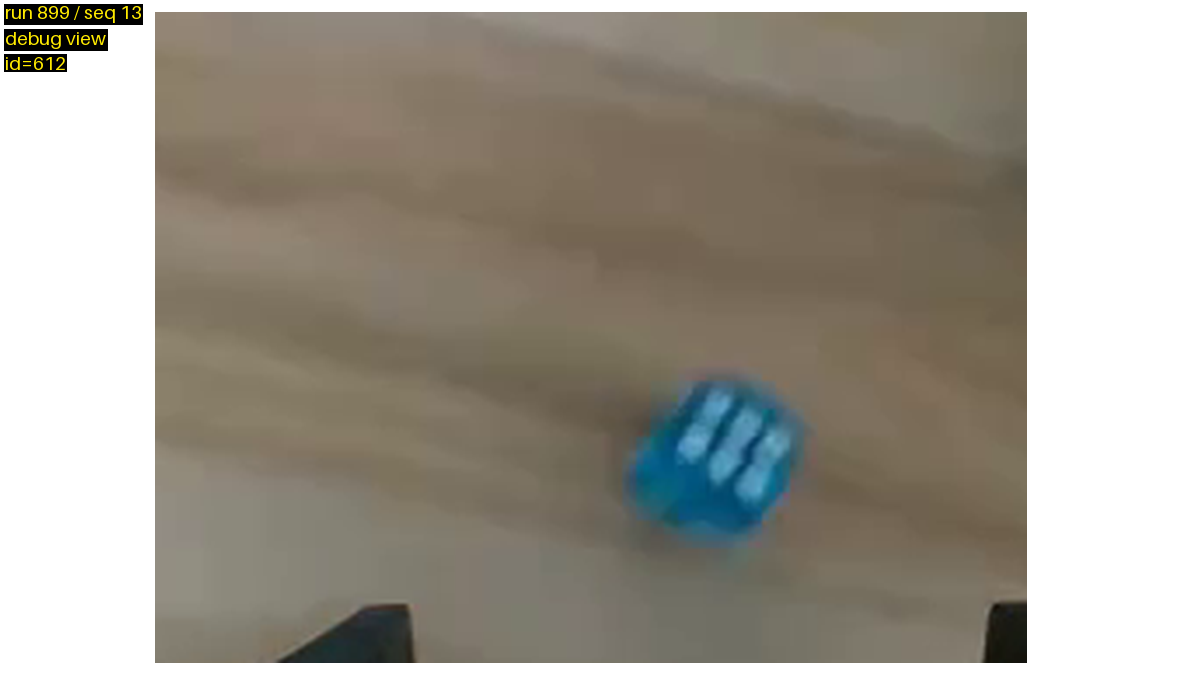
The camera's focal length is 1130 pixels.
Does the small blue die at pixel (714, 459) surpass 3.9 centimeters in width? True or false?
false

